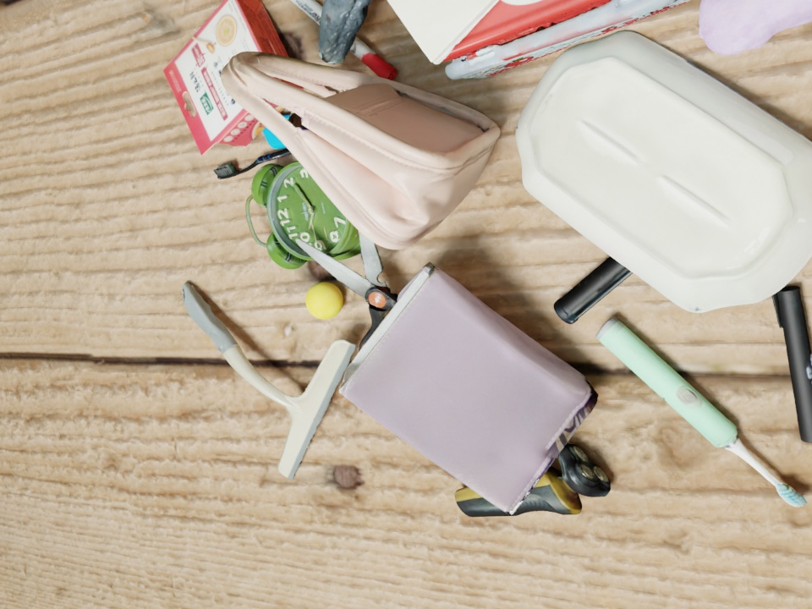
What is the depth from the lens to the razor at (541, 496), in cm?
77.7
